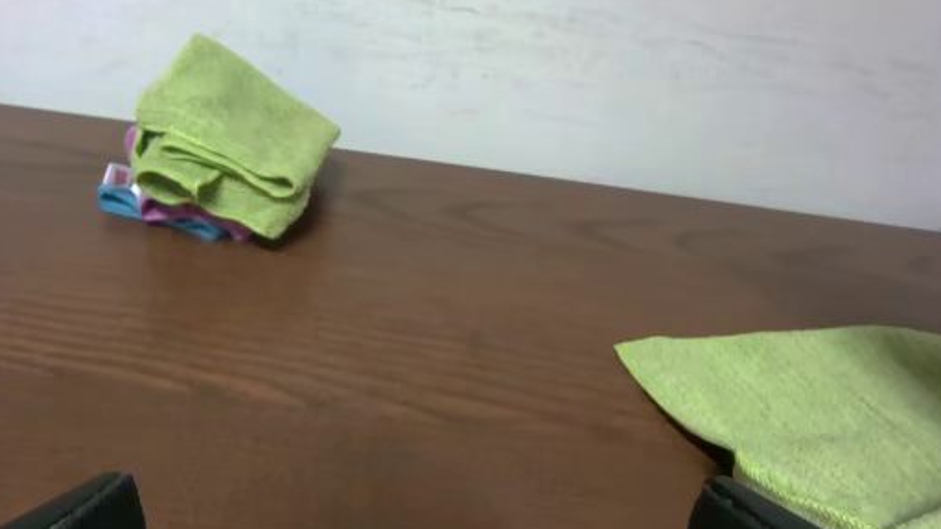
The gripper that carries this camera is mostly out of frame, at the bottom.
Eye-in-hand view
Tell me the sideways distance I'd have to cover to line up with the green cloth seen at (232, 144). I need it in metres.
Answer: 0.121 left
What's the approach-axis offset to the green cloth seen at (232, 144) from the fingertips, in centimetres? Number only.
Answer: 33.7
